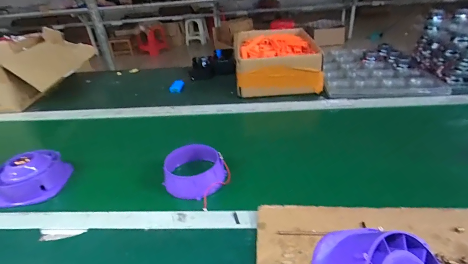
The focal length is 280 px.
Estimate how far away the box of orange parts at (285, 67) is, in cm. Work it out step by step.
Edge pixels: (234, 58), (323, 58)
True span ≈ 32.5 cm
Apparent span = 323 - 234 = 89 px
Distance = focal length * true span / apparent span = 280 * 32.5 / 89 = 102.2 cm
